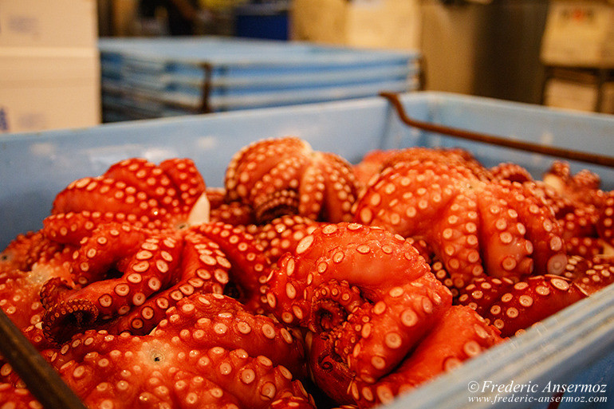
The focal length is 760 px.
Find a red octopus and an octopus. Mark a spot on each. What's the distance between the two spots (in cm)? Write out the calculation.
Red octopus: at (365, 309), depth: about 78.4 cm
Octopus: at (465, 218), depth: about 96.0 cm
Offset in the image plane: about 16.6 cm
Depth offset = 96.0 - 78.4 = 17.6 cm
Straight-line distance = sqrt(offset in the image plane^2 + depth offset^2) = sqrt(16.6^2 + 17.6^2) = 24.2 cm
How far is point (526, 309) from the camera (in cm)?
88.0
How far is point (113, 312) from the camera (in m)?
0.87
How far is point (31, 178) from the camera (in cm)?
117.2
